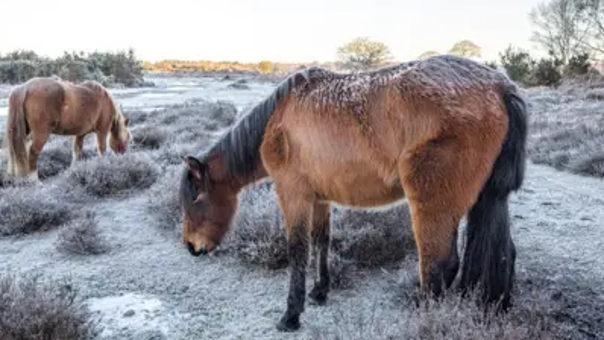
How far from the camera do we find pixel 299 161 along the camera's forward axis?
3275mm

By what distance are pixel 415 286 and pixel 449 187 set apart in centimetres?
142

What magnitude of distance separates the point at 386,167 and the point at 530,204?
15.8 ft

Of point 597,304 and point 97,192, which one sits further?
point 97,192

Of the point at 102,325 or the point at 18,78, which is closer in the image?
the point at 102,325

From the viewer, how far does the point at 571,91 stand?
2930 cm

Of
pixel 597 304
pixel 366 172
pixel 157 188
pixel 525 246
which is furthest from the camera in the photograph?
pixel 157 188

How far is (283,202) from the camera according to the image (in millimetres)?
3426

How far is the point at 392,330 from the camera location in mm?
2632

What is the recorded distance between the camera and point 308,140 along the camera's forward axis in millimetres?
3184

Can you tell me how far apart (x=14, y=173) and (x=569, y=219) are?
8.74 metres

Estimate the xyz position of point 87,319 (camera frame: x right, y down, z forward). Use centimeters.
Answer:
(-170, 118, 340)

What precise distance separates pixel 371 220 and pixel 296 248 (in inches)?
78.8

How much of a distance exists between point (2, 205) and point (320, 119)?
4.81 meters

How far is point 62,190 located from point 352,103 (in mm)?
5989

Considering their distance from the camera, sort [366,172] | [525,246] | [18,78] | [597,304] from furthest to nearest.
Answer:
[18,78] > [525,246] > [597,304] > [366,172]

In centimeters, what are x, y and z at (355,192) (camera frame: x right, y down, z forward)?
(38, 15, 316)

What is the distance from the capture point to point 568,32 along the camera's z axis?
42193 mm

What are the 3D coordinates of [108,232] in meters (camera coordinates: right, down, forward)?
(-2.55, 0.82, 5.61)

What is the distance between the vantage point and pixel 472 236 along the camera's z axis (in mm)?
2927

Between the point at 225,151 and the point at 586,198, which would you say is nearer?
the point at 225,151

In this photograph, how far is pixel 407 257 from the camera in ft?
15.4

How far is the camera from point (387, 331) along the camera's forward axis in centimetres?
256
